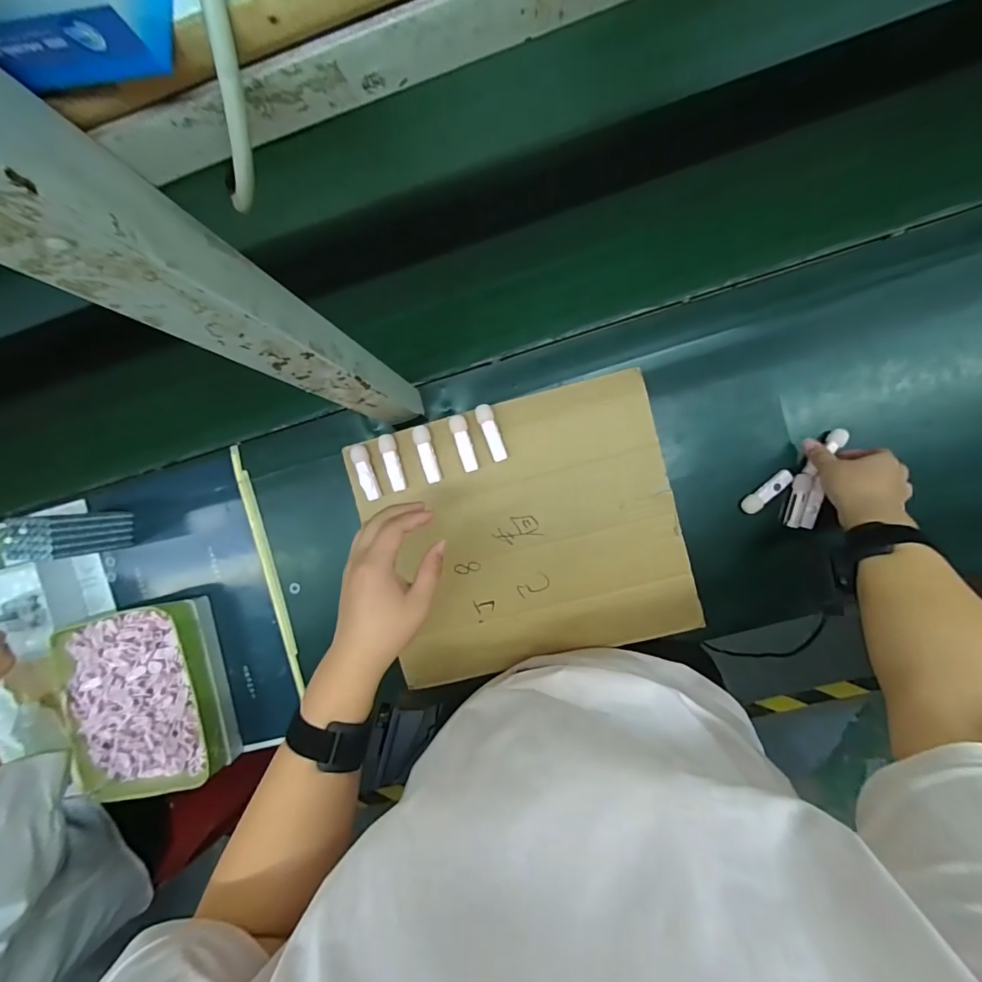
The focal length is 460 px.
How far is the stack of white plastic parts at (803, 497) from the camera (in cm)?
54.6
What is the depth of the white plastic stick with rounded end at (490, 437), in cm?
50.7
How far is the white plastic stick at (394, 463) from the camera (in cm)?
51.9
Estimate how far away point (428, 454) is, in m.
0.508
